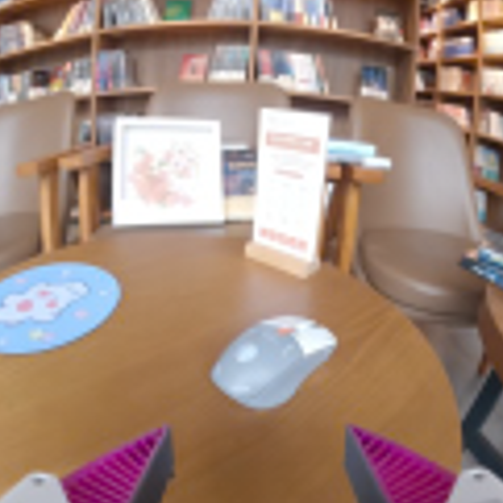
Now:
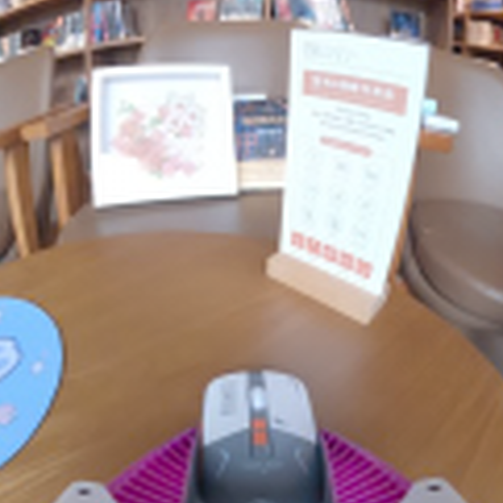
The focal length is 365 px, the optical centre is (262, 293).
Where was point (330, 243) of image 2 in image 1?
[282, 231]
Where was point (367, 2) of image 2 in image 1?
[341, 57]
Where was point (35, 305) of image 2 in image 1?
[95, 266]
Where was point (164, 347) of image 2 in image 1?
[183, 284]
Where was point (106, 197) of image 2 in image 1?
[122, 219]
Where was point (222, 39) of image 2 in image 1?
[213, 98]
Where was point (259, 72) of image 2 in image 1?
[242, 127]
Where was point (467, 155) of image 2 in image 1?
[414, 190]
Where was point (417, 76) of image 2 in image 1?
[324, 132]
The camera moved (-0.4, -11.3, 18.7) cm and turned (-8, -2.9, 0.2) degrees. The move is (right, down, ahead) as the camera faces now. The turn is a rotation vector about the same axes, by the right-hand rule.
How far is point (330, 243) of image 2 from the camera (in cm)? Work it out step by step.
Same point in image 1: (282, 231)
Lens distortion: small
With the camera's turn undone = (282, 231) rotated by (8, 2.9, -0.2) degrees = (301, 176)
Disparity in y = 176 - 243 = -67 px
Pixels from centre = 176 - 293 = -117 px
Depth = (focal length * move down - pixels from centre * move ahead) / disparity = (365 * (-11.3) - (-117) * 18.7) / (-67) = (-4124.5 - (-2187.9)) / (-67) = -1936.6 / (-67) = 28.9 cm
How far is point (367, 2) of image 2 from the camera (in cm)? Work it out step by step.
Same point in image 1: (341, 57)
Lens distortion: too large to triangulate
Estimated depth: about 135.5 cm
